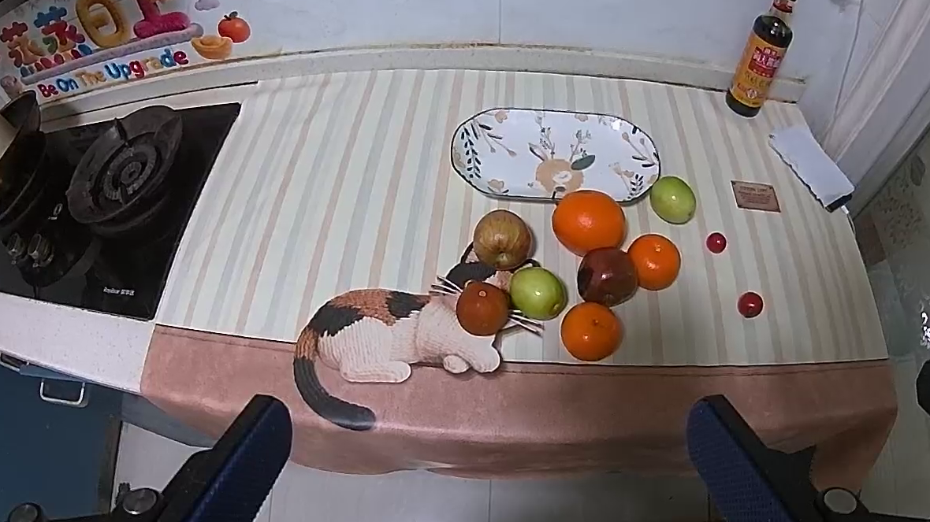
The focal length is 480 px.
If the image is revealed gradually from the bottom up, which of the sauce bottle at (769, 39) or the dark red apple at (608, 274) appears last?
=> the sauce bottle
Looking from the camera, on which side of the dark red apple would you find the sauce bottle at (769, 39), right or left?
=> right
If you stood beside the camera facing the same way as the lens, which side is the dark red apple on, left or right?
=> right
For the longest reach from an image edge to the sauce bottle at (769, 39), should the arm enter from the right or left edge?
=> left
